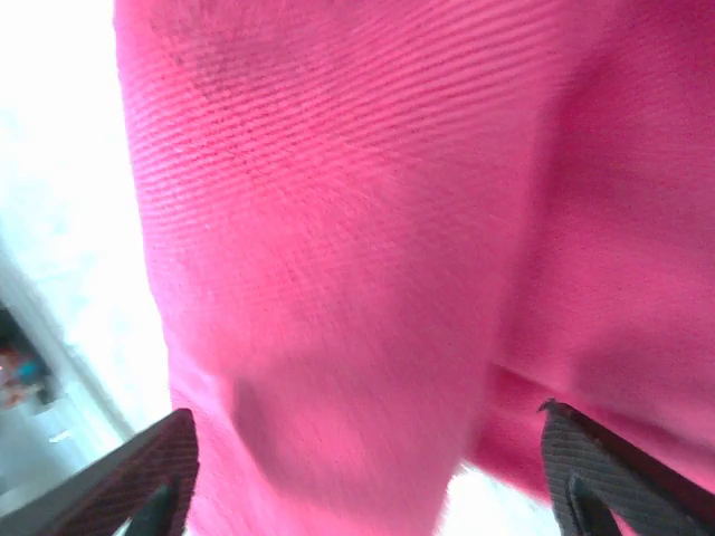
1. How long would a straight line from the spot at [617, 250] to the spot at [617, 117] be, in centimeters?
Roughly 2.9 centimeters in a straight line.
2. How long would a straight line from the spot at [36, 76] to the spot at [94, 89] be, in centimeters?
Roughly 6.7 centimeters in a straight line.
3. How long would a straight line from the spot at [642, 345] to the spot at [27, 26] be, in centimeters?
Roughly 32.5 centimeters in a straight line.
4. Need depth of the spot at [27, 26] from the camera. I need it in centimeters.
The spot at [27, 26] sits about 24.1 centimeters away.
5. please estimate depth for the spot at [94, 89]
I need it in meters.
Looks like 0.218 meters.
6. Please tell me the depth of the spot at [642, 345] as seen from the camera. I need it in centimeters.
I'd estimate 10.1 centimeters.
